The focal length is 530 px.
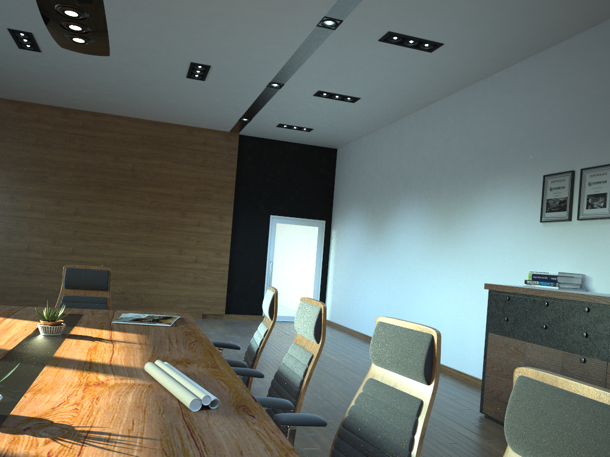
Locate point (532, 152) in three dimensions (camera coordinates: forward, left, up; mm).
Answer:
(5595, -2410, 1064)

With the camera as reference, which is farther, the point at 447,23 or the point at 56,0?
the point at 447,23

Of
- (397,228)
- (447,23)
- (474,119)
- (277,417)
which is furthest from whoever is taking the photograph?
(397,228)

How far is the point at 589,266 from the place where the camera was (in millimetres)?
4782

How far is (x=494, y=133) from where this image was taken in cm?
623

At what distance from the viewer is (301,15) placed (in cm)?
519

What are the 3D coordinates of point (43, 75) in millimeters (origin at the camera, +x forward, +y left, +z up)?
(7750, 3836, 2602)

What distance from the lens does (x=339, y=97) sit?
7.69m

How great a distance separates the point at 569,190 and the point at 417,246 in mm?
2850

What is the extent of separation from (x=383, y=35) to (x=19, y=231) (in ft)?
23.7

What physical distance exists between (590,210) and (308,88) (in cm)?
413

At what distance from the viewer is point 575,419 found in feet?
3.52

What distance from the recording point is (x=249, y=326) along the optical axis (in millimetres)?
9775

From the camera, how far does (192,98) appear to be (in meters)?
8.31

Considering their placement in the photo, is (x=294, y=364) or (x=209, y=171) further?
(x=209, y=171)

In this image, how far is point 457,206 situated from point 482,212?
533 mm

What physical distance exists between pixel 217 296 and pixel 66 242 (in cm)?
292

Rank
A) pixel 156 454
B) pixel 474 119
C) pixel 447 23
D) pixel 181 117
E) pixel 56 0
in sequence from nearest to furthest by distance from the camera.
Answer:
pixel 156 454, pixel 56 0, pixel 447 23, pixel 474 119, pixel 181 117

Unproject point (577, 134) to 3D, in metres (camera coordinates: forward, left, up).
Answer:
(5.03, -2.60, 1.13)

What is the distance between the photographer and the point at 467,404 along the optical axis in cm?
528

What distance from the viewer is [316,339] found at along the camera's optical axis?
2.63 meters

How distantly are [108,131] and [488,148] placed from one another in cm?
683

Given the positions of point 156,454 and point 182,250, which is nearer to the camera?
point 156,454
